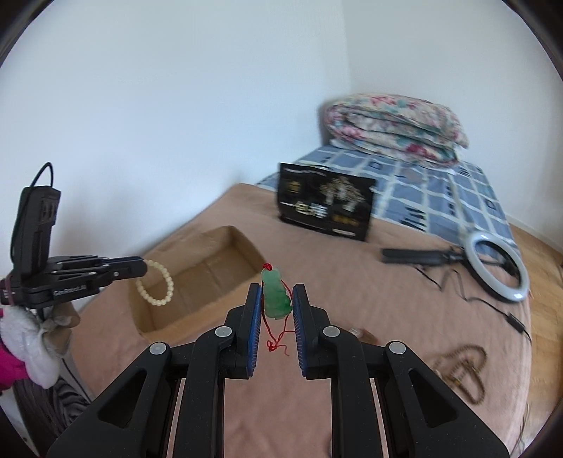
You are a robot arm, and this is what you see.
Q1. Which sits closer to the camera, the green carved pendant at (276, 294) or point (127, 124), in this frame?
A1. The green carved pendant at (276, 294), by the look of it.

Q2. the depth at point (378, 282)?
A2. Somewhere near 38.0 cm.

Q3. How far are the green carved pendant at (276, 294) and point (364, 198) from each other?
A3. Close to 37.5 cm.

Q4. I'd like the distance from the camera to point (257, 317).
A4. Around 8.8 cm.

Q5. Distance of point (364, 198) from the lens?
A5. Estimated at 42.7 cm.

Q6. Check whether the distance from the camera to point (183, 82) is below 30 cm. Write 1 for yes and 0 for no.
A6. 0

